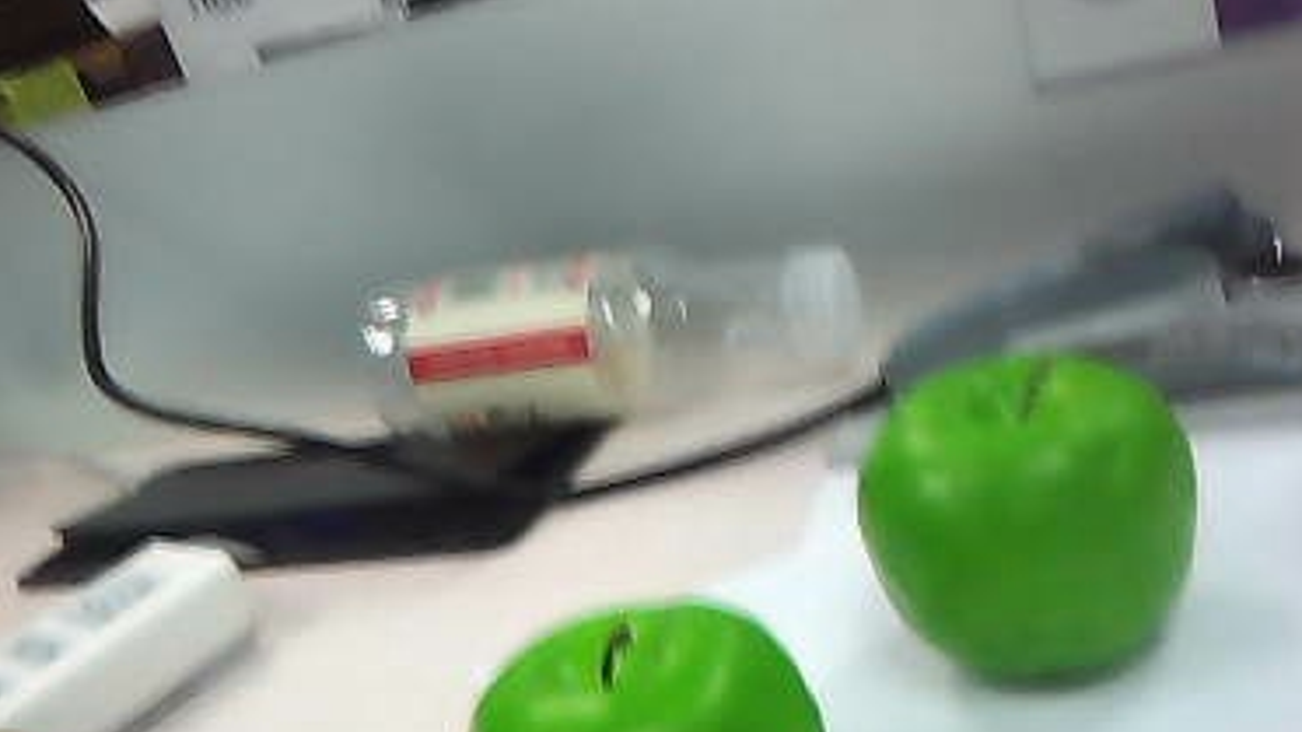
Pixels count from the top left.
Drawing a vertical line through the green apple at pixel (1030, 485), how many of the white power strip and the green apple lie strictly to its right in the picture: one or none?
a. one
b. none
b. none
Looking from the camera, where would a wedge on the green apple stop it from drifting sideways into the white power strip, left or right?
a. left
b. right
a. left
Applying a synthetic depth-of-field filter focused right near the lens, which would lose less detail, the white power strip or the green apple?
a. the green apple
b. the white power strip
a. the green apple
